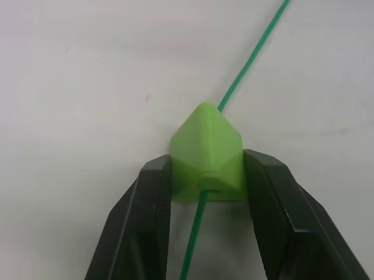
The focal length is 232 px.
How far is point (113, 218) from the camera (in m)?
0.063
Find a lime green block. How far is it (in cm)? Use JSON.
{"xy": [208, 155], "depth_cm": 7.9}
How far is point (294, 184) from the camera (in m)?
0.066
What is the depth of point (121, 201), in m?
0.067
